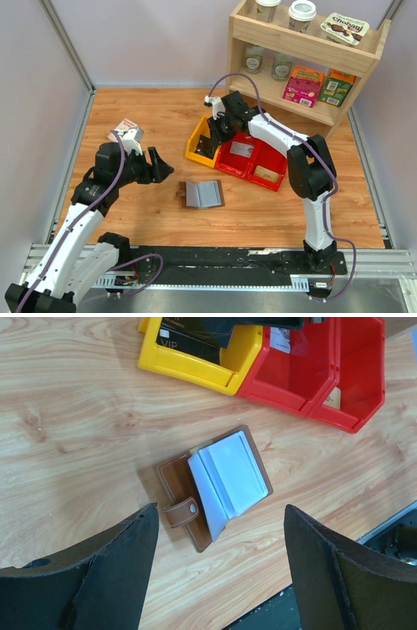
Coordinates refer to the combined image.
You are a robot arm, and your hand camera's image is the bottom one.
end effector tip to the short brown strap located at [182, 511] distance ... 0.137 m.
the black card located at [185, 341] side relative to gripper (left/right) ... Left.
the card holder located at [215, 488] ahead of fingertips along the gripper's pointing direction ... 0.125 m.
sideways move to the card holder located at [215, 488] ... 0.009 m to the left.
